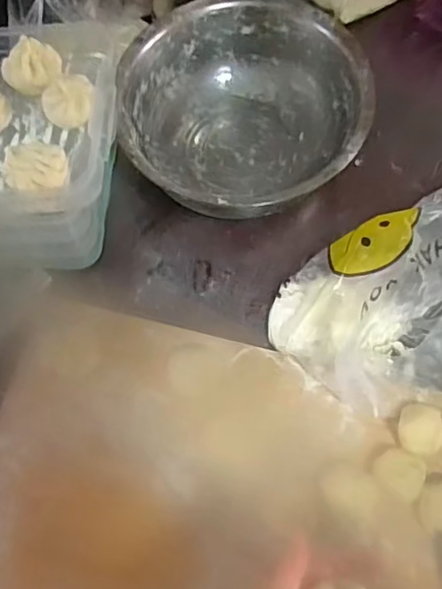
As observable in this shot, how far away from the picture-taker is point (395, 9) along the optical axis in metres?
0.817

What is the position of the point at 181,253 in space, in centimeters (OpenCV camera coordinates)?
(-4.9, -4.7, 64.8)

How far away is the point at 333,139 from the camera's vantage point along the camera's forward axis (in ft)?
2.277

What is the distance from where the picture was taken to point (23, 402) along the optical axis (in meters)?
0.549

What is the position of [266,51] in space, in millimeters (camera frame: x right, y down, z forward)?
(53, -297, 713)

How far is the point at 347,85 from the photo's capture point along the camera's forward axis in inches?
25.98

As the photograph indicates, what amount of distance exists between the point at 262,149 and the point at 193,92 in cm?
11.8

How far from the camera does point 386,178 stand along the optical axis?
2.302ft

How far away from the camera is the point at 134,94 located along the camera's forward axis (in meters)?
0.661

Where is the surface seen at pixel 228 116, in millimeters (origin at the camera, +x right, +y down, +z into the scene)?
(7, -227, 731)

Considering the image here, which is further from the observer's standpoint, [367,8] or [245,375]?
[367,8]

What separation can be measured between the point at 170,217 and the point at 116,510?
1.170ft

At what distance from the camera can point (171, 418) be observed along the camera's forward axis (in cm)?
53.8

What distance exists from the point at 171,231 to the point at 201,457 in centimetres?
28.2

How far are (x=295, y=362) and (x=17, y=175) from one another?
344mm

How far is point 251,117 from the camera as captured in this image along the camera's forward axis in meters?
0.731

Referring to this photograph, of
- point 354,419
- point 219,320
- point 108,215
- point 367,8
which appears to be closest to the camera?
point 354,419

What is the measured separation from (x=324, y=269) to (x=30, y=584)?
44.3cm

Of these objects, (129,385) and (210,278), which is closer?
(129,385)

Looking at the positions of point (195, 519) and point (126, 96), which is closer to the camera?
point (195, 519)

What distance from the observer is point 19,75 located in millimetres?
571

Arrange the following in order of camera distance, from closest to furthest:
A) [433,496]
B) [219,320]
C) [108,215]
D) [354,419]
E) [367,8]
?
[433,496] → [354,419] → [219,320] → [108,215] → [367,8]

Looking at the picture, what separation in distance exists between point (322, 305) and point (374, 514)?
0.213m
